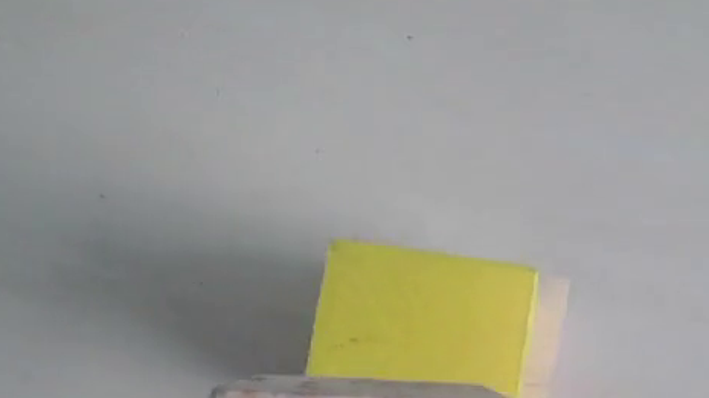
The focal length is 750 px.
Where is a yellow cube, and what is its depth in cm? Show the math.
Pixel: (404, 314)
Endpoints: (318, 306), (528, 334)
Apparent size = sqrt((528 - 318)**2 + (334 - 306)**2) = 212 px
Physical size ~ 5.9 cm
Distance = focal length * physical size / apparent size = 750 * 5.9 / 212 = 20.9 cm
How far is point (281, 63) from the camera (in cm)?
38.4
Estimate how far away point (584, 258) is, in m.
0.333
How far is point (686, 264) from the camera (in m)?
0.322
